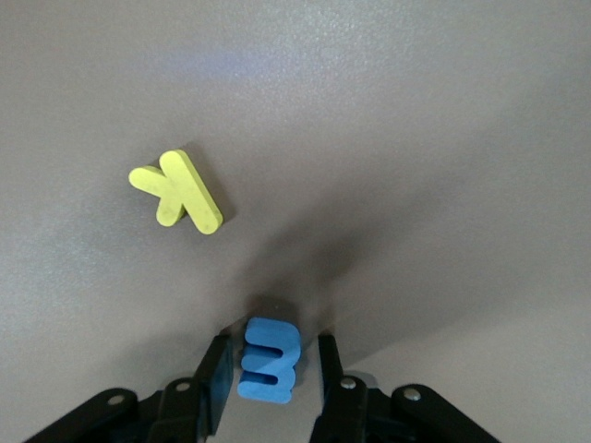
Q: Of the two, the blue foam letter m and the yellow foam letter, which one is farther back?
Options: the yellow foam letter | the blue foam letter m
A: the blue foam letter m
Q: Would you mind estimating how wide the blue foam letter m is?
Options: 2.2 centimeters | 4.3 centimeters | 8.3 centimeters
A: 2.2 centimeters
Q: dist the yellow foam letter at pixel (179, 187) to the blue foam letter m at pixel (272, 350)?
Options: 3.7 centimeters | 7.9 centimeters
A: 7.9 centimeters
